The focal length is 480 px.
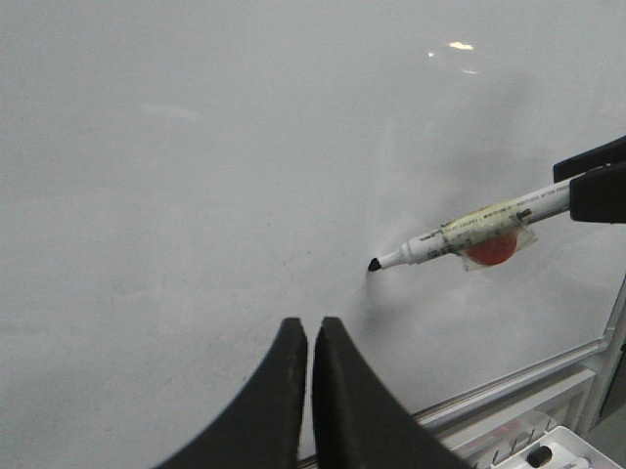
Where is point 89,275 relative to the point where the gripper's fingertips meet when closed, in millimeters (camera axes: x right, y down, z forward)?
(-79, -12, 56)

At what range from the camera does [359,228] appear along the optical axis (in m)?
0.254

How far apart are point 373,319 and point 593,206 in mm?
131

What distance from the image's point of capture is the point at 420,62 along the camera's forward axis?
0.242 meters

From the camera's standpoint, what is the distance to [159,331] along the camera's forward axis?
0.198 meters

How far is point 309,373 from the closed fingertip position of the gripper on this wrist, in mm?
144

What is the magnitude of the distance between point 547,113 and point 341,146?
0.186 m

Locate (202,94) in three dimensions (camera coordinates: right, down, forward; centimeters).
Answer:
(-4.1, -4.5, 17.8)

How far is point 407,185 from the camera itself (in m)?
0.266

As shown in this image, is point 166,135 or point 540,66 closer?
point 166,135

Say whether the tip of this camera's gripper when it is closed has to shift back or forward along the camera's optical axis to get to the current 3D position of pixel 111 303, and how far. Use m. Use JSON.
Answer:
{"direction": "forward", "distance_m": 0.065}

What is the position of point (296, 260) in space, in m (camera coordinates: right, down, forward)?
(-0.008, 0.022, 0.233)

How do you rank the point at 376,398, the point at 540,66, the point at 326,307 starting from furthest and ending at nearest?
the point at 540,66 > the point at 326,307 > the point at 376,398

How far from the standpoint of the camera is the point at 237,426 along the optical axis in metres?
0.070

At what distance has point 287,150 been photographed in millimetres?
209

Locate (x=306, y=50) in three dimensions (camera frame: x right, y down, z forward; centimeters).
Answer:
(-0.3, -6.8, 20.0)

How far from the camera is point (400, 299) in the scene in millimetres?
298

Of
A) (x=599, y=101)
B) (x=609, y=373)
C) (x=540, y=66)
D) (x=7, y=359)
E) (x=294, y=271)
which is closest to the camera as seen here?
(x=7, y=359)

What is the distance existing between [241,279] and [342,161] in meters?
0.073

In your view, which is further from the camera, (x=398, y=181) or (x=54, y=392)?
(x=398, y=181)

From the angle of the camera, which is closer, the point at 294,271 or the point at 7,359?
the point at 7,359

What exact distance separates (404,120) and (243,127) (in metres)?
0.095

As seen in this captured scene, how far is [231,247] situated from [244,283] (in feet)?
0.068

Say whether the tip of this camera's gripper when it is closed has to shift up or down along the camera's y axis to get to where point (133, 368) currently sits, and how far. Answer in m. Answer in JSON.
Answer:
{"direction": "down", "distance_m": 0.029}

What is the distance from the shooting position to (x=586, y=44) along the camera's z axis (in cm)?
33.7

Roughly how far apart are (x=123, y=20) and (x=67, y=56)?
2.1 cm

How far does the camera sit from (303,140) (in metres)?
0.213
